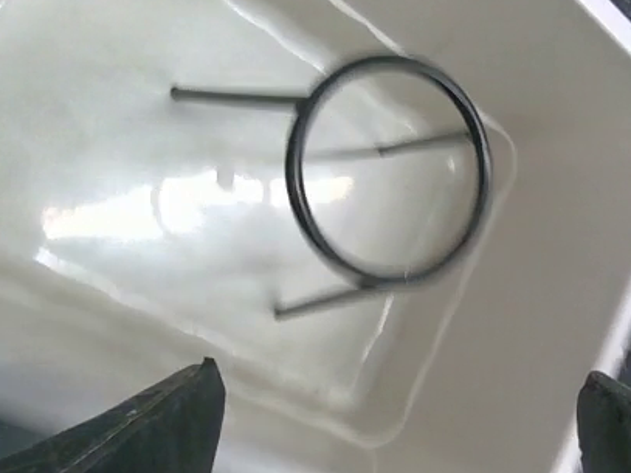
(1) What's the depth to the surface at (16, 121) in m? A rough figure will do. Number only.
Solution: 0.30
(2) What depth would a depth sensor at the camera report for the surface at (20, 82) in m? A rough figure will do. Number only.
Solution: 0.30
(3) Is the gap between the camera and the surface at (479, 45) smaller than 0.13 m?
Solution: no
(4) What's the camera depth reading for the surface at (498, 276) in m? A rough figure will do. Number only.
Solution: 0.32
